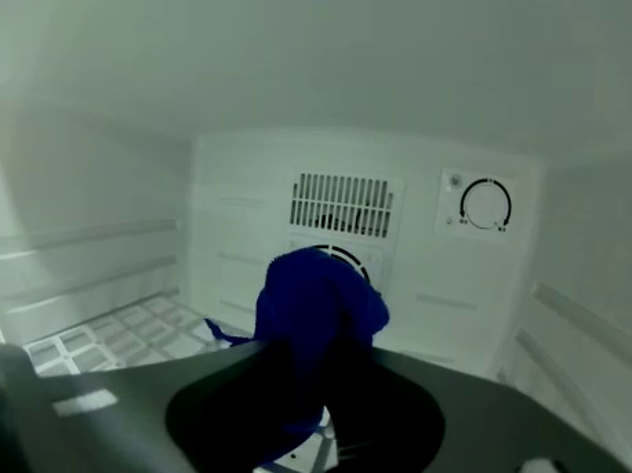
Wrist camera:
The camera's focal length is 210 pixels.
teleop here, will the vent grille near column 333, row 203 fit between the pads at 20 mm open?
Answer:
no
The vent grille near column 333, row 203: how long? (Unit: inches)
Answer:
3.4
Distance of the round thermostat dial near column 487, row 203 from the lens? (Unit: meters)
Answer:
0.137
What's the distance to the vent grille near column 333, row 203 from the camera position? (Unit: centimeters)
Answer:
17.5
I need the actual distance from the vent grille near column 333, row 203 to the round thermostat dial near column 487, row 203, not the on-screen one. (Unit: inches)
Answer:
5.0
